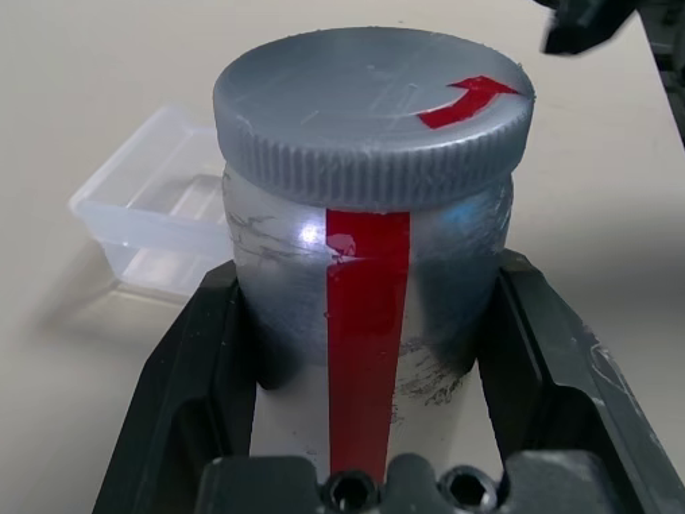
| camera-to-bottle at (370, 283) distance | 8 cm |
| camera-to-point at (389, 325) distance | 8 cm |
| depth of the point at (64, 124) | 32 cm |
